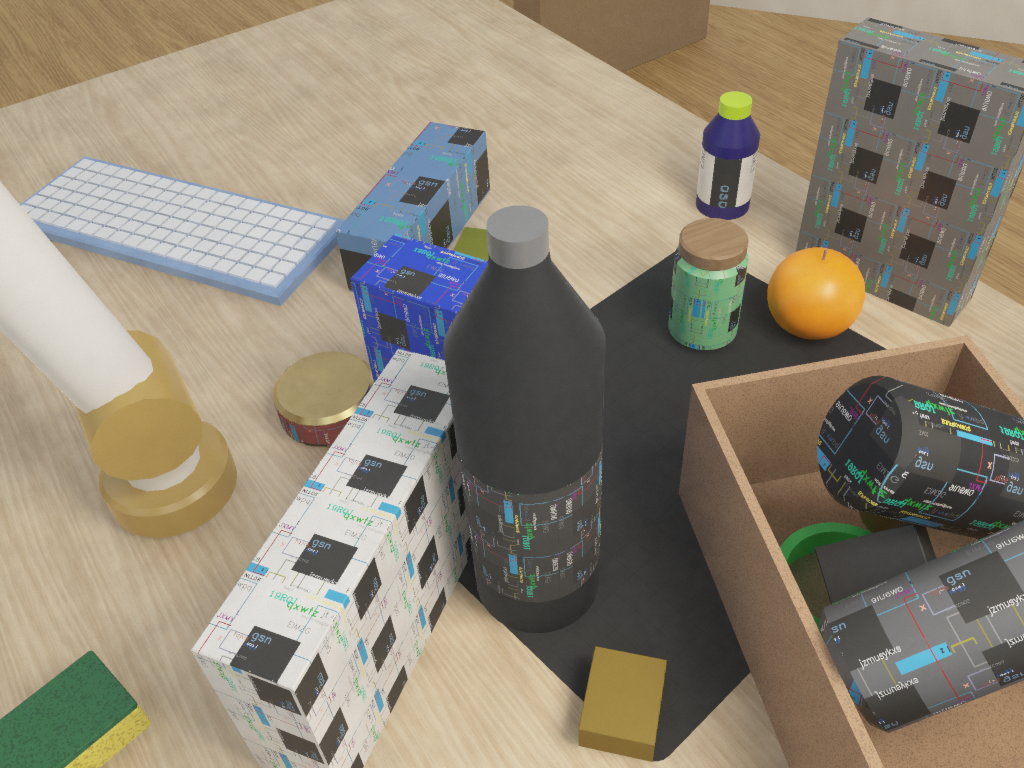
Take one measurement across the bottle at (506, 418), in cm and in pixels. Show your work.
True size ≈ 8.3 cm
Endpoints: (453, 417), (602, 420)
Size in the image = √((602 - 453)² + (420 - 417)²) = 149 px
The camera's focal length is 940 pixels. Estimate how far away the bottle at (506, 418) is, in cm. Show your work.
Distance from the camera = focal length × true size / size in the image = 940 × 8.3 / 149 = 52.4 cm
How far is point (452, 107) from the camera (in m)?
1.15
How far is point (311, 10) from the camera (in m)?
1.36
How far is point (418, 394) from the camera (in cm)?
60.4
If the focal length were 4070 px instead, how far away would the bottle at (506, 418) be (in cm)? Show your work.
Distance from the camera = focal length × true size / size in the image = 4070 × 8.3 / 149 = 226.7 cm
